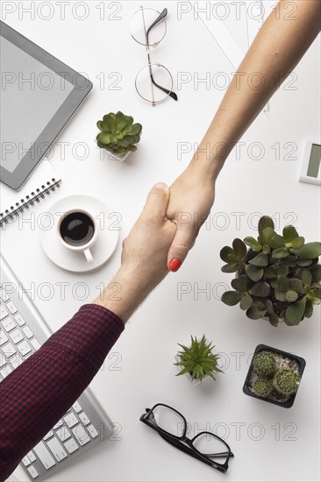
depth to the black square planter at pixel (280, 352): 1293mm
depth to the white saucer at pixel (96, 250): 1338mm
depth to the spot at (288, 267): 1251mm
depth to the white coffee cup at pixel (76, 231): 1327mm
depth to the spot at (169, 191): 1290mm
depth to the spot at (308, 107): 1379mm
